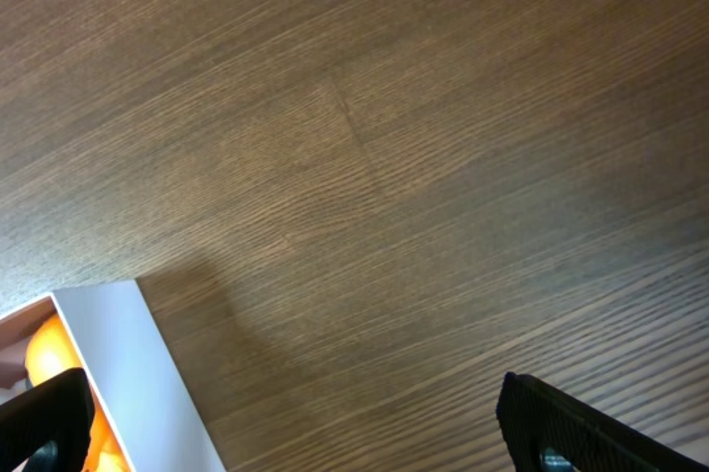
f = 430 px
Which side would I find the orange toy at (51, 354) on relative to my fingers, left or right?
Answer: Left.
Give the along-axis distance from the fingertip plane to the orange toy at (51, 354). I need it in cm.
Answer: About 12.7 centimetres.
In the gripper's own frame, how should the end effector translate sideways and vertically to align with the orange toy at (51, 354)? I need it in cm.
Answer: Left: 15.3 centimetres; down: 10.0 centimetres.
